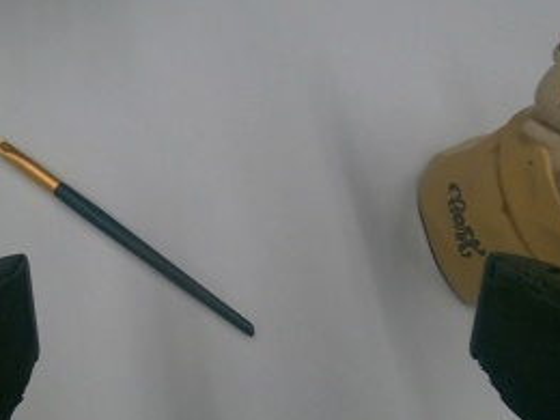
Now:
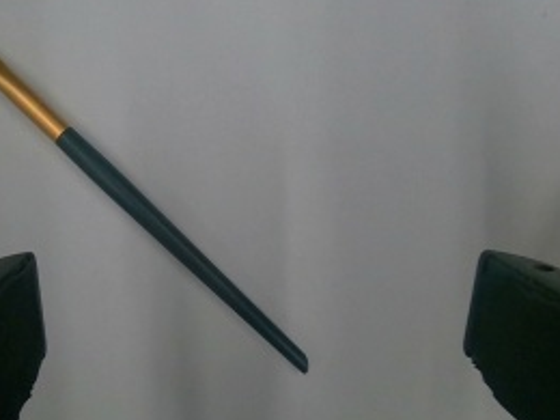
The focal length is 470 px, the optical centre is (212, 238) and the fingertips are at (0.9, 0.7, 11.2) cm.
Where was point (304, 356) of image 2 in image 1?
[251, 324]
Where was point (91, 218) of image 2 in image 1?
[80, 243]
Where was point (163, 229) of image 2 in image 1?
[135, 242]
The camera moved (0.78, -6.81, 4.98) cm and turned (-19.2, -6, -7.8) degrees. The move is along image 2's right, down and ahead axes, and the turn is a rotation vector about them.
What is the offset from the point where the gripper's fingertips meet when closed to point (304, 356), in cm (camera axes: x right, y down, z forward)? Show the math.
Match in image 1: (251, 324)
Lens distortion: small
Corrected for the turn = (251, 324) rotated by (19.2, 6, 7.8) degrees = (300, 173)
Disparity in y = 173 - 356 = -183 px
Pixels from centre = 173 - 238 = -65 px
Depth = (focal length × move down - pixels from centre × move ahead) / disparity = (470 × (-6.81) - (-65) × 4.98) / (-183) = (-3200.7 - (-323.7)) / (-183) = -2877 / (-183) = 15.7 cm
Right of the camera = (x - centre x) × depth / focal length = (304 - 212) × 15.7 / 470 = 3.1 cm
Down from the camera = (y - centre y) × depth / focal length = (356 - 238) × 15.7 / 470 = 3.9 cm
Offset = (right, down, depth) - fingertips = (3.1, 3.9, 15.7) - (0.9, 0.7, 11.2) = (2.2, 3.2, 4.5) cm
Between the fingers? no
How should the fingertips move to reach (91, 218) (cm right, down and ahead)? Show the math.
Match in image 1: (80, 243)
Lens distortion: small
Corrected for the turn = (80, 243) rotated by (19.2, 6, 7.8) degrees = (137, 66)
Disparity in y = 66 - 218 = -152 px
Pixels from centre = 66 - 238 = -172 px
Depth = (focal length × move down - pixels from centre × move ahead) / disparity = (470 × (-6.81) - (-172) × 4.98) / (-152) = (-3200.7 - (-856.56)) / (-152) = -2344.14 / (-152) = 15.4 cm
Right of the camera = (x - centre x) × depth / focal length = (91 - 212) × 15.4 / 470 = -4.0 cm
Down from the camera = (y - centre y) × depth / focal length = (218 - 238) × 15.4 / 470 = -0.7 cm
Offset = (right, down, depth) - fingertips = (-4.0, -0.7, 15.4) - (0.9, 0.7, 11.2) = (-4.9, -1.4, 4.2) cm
Between the fingers? no
